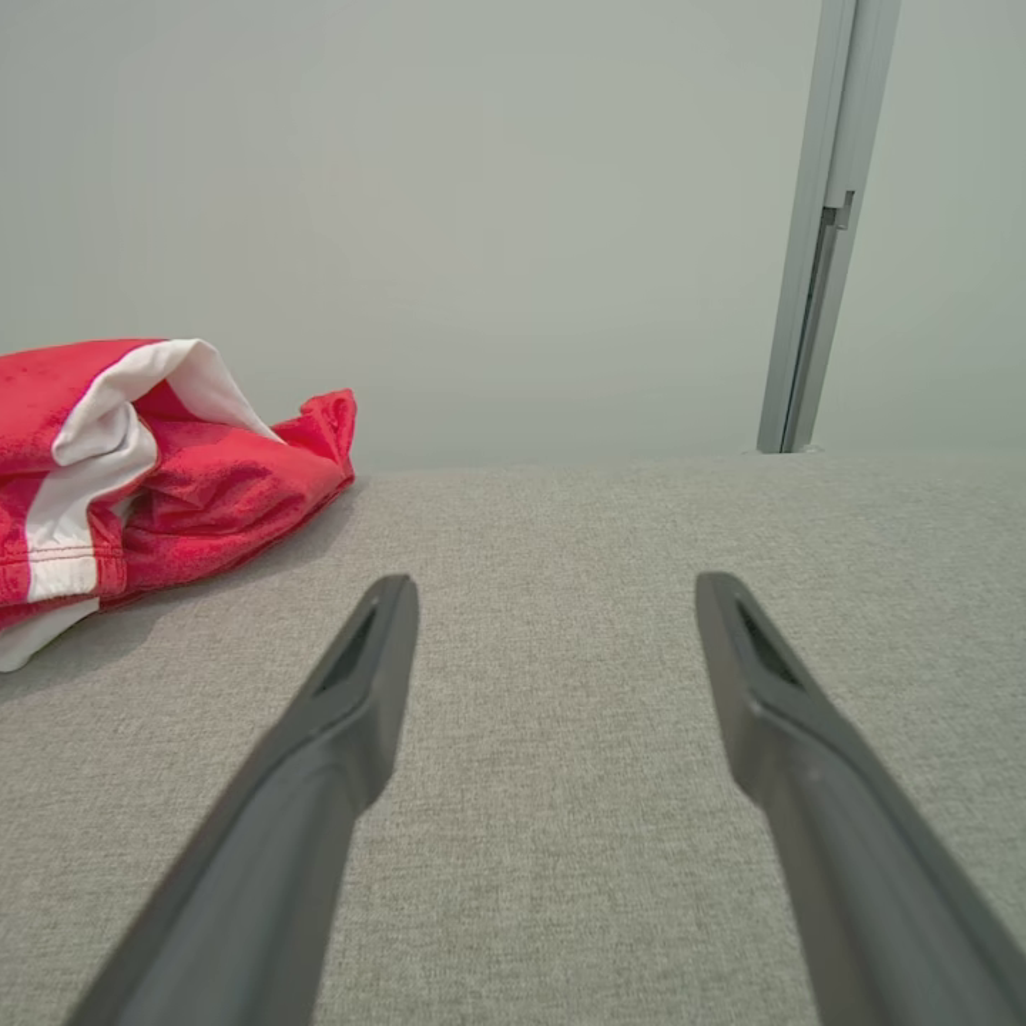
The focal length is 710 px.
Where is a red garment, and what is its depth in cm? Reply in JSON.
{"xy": [39, 482], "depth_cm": 25.3}
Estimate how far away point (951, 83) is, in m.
0.608
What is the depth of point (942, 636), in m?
0.279
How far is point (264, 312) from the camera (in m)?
0.641
